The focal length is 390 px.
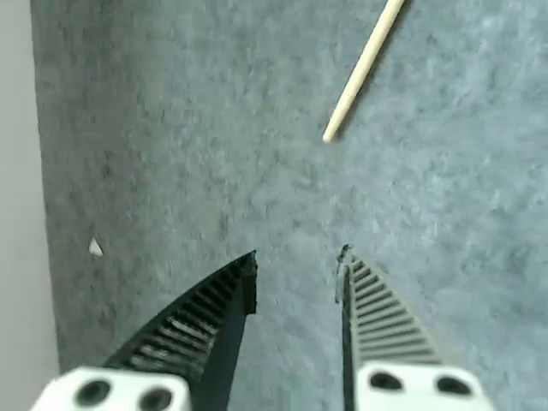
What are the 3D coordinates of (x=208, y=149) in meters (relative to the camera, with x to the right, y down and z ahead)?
(-0.035, -0.030, 0.209)

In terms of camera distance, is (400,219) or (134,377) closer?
(134,377)

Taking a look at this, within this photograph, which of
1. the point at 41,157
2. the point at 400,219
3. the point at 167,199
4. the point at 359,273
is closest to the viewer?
the point at 359,273

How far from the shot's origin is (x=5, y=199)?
26.6 centimetres

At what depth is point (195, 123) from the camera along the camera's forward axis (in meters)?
0.210

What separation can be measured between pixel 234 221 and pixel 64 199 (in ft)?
0.466

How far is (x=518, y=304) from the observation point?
0.153 meters

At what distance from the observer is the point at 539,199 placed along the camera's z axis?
0.475 feet

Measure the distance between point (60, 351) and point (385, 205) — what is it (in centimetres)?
29.1

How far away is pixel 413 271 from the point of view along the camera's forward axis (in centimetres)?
17.0

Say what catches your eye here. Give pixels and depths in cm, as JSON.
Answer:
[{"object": "loose chopstick", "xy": [364, 64], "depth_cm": 16.3}]

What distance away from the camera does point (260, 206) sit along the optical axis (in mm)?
201

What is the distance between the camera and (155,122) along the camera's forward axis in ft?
0.730

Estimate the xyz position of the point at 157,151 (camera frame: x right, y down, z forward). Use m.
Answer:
(-0.068, -0.031, 0.226)

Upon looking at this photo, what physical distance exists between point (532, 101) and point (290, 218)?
4.33 inches

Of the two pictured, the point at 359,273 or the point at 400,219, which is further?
the point at 400,219

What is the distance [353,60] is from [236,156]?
7.4 cm

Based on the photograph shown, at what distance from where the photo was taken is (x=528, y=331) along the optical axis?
0.153 metres
